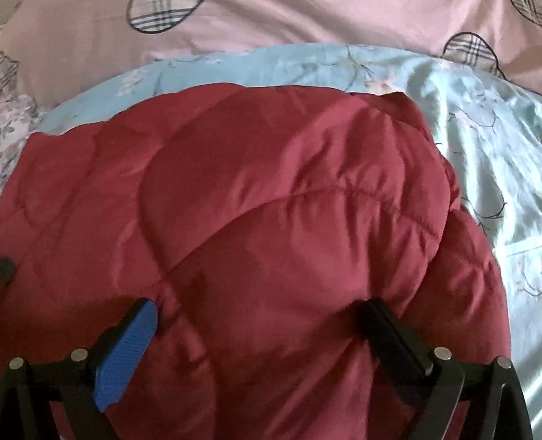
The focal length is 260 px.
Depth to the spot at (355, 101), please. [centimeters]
Estimated at 16.4 cm.

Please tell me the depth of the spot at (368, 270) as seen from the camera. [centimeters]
About 10.3 cm from the camera.

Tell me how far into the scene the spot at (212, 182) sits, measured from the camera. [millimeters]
The camera is 123 mm from the spot at (212, 182).

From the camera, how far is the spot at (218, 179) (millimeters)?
The depth is 123 mm.

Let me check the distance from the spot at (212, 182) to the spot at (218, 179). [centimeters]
Best guess: 0.3 cm.

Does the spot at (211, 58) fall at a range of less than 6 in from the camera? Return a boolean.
false

